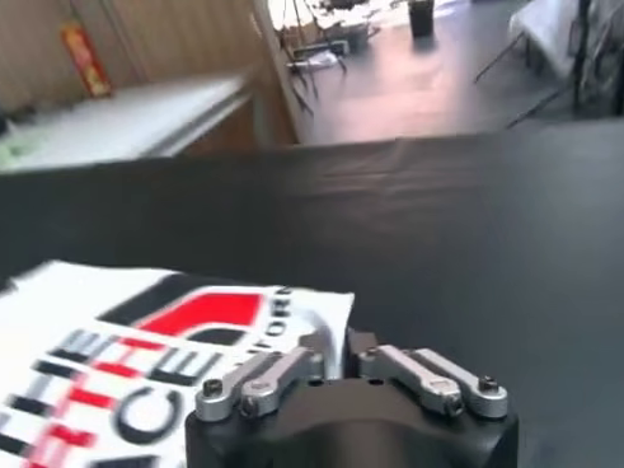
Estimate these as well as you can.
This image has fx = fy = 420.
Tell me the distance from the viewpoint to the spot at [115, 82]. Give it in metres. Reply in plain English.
Its depth is about 1.5m.
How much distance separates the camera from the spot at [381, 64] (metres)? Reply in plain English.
Close to 4.0m.
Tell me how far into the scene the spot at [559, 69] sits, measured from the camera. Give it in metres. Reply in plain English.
Roughly 2.5m.
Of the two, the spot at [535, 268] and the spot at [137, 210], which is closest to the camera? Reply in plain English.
Pretty sure it's the spot at [535, 268].
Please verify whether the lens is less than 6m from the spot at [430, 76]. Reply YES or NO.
YES
